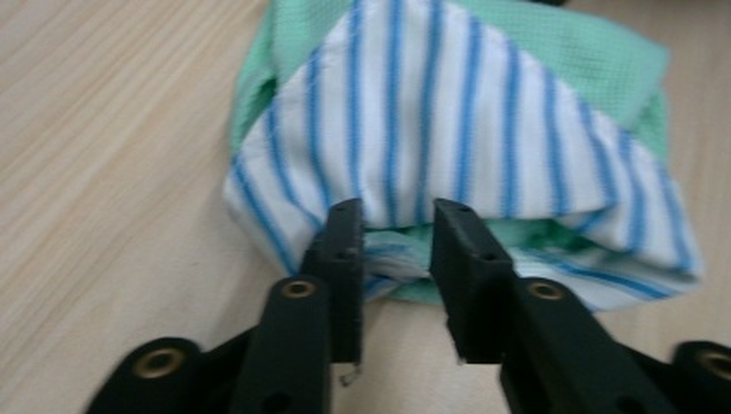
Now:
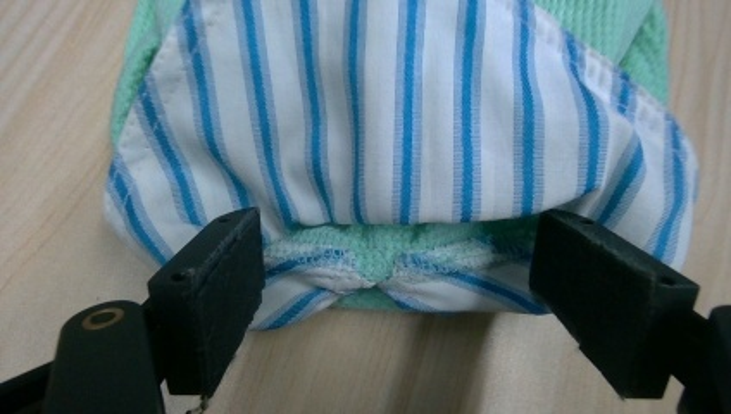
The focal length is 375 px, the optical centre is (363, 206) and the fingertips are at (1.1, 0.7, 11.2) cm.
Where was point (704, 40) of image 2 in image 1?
[701, 122]
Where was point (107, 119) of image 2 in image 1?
[221, 127]
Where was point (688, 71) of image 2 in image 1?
[687, 145]
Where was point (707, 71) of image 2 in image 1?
[703, 147]
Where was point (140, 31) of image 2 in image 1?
[252, 66]
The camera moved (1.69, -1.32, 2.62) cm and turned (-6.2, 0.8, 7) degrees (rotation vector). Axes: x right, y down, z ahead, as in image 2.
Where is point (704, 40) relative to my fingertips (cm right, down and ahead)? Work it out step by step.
Same point in image 1: (701, 122)
Lens distortion: small, but the parallax is too slight for a reliable depth
Estimated depth ~ 14.8 cm
Right of the camera = (x - centre x) * depth / focal length = (704 - 363) * 14.8 / 375 = 13.5 cm
Down from the camera = (y - centre y) * depth / focal length = (40 - 206) * 14.8 / 375 = -6.6 cm
Offset = (right, down, depth) - fingertips = (13.5, -6.6, 14.8) - (1.1, 0.7, 11.2) = (12.4, -7.3, 3.6) cm
Between the fingers? no
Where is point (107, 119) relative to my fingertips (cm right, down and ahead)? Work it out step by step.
Same point in image 1: (221, 127)
Lens distortion: small
Without the rotation = (221, 127) rotated by (6.2, -0.8, -7) degrees = (200, 102)
Shift in x = 200 - 107 = 93 px
Pixels from centre = 200 - 363 = -163 px
Depth = (focal length * move right - pixels from centre * move ahead) / shift = (375 * 1.69 - (-163) * 2.62) / 93 = (633.75 - (-427.06)) / 93 = 1060.81 / 93 = 11.4 cm
Right of the camera = (x - centre x) * depth / focal length = (107 - 363) * 11.4 / 375 = -7.8 cm
Down from the camera = (y - centre y) * depth / focal length = (119 - 206) * 11.4 / 375 = -2.6 cm
Offset = (right, down, depth) - fingertips = (-7.8, -2.6, 11.4) - (1.1, 0.7, 11.2) = (-8.9, -3.3, 0.2) cm
Between the fingers? no
